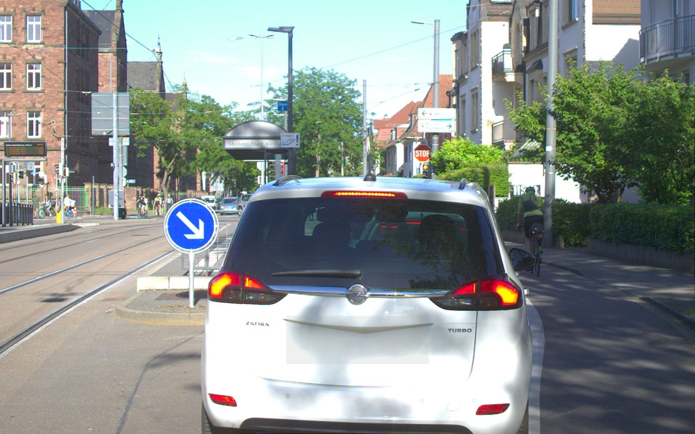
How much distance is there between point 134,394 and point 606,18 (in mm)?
42781

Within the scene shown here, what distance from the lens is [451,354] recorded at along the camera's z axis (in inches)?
246

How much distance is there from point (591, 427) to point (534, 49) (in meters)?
56.6

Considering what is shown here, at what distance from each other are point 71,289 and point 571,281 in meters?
9.07

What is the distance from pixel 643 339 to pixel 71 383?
6717 millimetres

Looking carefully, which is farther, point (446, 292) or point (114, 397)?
point (114, 397)

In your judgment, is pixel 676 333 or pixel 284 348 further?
pixel 676 333

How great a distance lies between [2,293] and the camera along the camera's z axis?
63.2 ft

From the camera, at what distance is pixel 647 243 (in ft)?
88.9

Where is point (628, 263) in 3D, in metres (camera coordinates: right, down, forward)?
(6.19, 1.10, 27.06)

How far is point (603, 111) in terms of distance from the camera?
3321cm

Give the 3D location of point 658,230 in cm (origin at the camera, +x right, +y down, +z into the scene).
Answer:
(661, 38, 2616)

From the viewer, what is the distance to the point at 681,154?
94.9 feet

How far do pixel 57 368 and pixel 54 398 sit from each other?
5.21 ft

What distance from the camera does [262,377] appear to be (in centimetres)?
635

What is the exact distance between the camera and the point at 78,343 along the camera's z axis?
12.7m

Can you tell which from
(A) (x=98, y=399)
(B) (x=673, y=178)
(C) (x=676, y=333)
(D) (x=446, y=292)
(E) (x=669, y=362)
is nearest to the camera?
(D) (x=446, y=292)

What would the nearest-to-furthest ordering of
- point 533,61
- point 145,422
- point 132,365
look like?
1. point 145,422
2. point 132,365
3. point 533,61

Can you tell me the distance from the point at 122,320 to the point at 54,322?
90cm

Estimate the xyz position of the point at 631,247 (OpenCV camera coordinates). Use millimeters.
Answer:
(6545, 795, 28325)

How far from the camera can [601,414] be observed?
29.9ft

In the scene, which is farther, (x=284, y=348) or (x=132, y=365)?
(x=132, y=365)

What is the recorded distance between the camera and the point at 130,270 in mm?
24872
